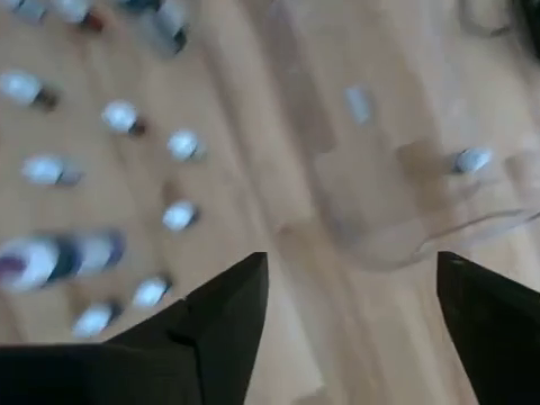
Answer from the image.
With x counting up from the image's left edge, would assigning the small white cap at column 179, row 215's x to the small white-capped bottle at column 19, row 84 by mistake give an x that is too small or too large? Too large
If the image is read out row by row starting from the top, is the small white-capped bottle at column 19, row 84 reached after the small white cap at column 179, row 215? No
To line the small white cap at column 179, row 215 up horizontally with the small white-capped bottle at column 19, row 84 in the image, which way should it not slide, right or left? Right
Sorting by position in the frame with the highest in the image listed first, which of the small white-capped bottle at column 19, row 84 or the small white cap at column 179, row 215 comes first? The small white-capped bottle
